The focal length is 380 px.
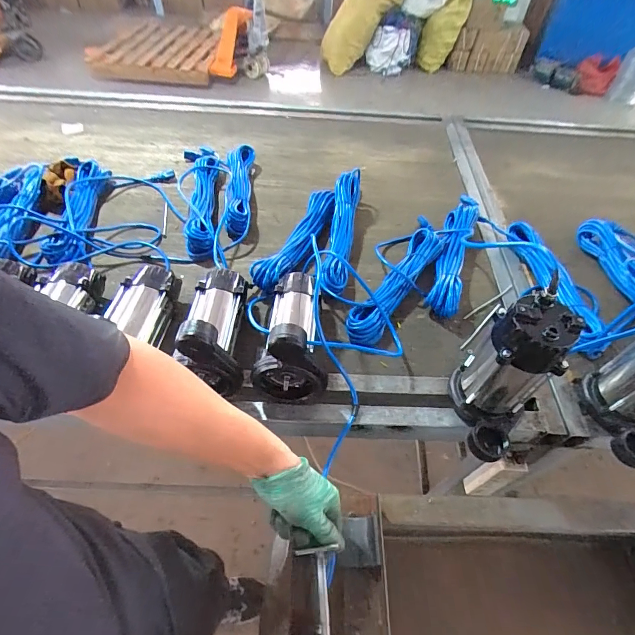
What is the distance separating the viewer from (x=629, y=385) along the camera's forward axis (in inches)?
23.79

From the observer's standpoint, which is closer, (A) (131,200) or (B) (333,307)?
(B) (333,307)

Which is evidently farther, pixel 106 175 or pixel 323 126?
pixel 323 126

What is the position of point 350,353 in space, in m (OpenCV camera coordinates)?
(0.063, 0.070, 0.729)

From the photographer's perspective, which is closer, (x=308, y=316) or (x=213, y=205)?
(x=308, y=316)

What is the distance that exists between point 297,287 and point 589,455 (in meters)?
1.56

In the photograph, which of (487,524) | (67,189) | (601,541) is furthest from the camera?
(67,189)

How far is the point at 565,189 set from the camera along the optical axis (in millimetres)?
1173

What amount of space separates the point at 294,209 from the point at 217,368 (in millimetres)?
572

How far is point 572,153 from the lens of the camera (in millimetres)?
1268

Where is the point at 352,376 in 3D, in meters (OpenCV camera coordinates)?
(0.064, 0.105, 0.685)

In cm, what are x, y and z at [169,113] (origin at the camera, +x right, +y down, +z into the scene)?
(-51.6, -71.3, 133.6)

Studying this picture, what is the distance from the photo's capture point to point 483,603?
2.147 feet

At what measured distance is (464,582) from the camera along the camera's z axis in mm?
659

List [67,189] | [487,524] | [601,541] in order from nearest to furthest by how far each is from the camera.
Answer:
[487,524] → [601,541] → [67,189]

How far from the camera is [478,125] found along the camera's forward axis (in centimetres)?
133.1

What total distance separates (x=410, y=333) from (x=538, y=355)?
0.30 metres

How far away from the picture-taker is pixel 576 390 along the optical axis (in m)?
0.69

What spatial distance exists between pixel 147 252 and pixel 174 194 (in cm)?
23.5

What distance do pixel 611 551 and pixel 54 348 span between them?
0.84 meters

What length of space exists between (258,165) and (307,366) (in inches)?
30.40

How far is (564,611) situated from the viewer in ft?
2.07

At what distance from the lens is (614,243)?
0.90m
